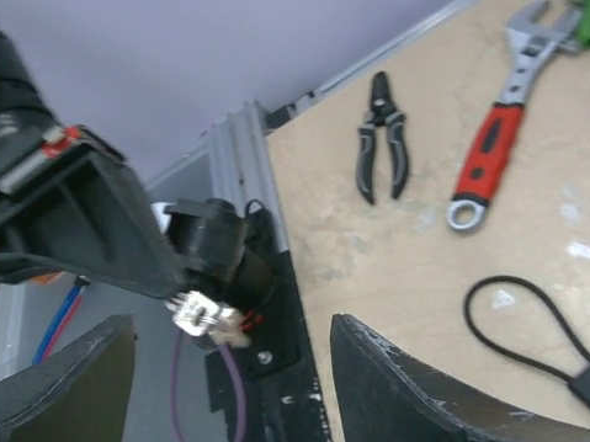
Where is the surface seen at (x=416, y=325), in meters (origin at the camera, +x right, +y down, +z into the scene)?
(0.107, 0.094, 0.488)

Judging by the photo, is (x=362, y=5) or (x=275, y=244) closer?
(x=275, y=244)

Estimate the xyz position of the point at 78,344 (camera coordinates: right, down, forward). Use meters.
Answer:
(-0.045, 0.025, 0.106)

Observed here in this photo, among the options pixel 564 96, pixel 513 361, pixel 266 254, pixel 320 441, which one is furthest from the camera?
pixel 266 254

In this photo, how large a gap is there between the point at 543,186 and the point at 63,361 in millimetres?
470

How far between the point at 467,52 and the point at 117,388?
22.69 inches

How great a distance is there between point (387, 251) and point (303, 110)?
276 mm

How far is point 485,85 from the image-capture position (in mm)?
566

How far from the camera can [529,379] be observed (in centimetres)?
42.0

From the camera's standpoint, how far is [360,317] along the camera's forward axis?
521 mm

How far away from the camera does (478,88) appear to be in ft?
1.870

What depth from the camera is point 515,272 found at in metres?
0.463

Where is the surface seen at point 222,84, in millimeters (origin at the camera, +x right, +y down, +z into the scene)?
(-101, -186, 729)

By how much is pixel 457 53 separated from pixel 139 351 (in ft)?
1.669

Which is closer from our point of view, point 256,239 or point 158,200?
point 256,239

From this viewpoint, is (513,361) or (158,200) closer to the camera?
(513,361)

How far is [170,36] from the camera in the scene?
655 millimetres

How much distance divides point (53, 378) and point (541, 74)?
0.554 m

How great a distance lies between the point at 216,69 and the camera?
70.8 cm

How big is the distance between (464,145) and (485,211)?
0.078m

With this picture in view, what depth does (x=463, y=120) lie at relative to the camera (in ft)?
1.843

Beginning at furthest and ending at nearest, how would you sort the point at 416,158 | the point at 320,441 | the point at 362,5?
the point at 362,5 > the point at 416,158 > the point at 320,441

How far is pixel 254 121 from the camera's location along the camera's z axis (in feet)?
2.433
